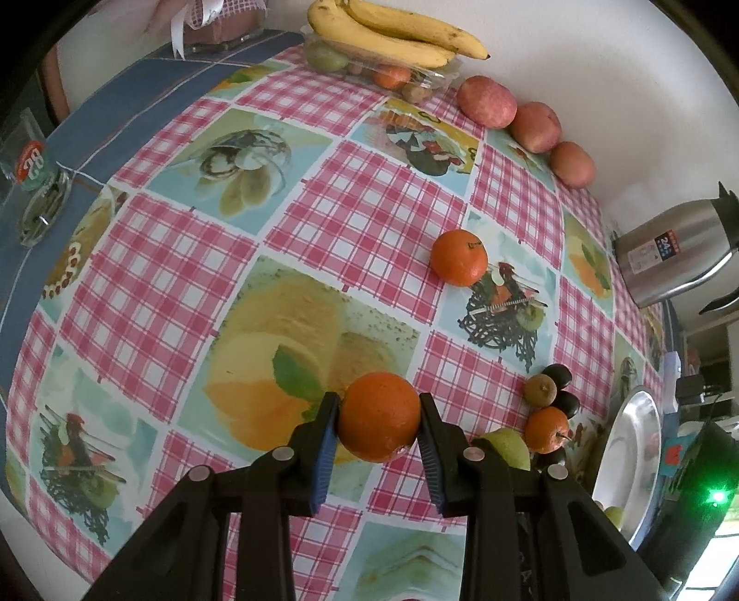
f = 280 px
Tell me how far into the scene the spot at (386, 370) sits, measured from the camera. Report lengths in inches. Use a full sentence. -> From where the picture was taken, the spot at (386, 370) is about 6.6 in away.
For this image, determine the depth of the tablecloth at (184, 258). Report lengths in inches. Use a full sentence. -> Seen from the camera, the tablecloth at (184, 258) lies at a depth of 5.7 in.
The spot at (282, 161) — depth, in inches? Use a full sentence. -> The camera sees the spot at (282, 161) at a depth of 7.2 in.
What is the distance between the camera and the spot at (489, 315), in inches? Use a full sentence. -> Along the camera's viewing axis, the spot at (489, 315) is 7.9 in out.
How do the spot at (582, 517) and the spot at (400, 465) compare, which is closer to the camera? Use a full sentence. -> Checking the spot at (582, 517) against the spot at (400, 465), the one with less depth is the spot at (582, 517).
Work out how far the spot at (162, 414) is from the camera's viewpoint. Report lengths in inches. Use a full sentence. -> The spot at (162, 414) lies at roughly 4.8 in from the camera.
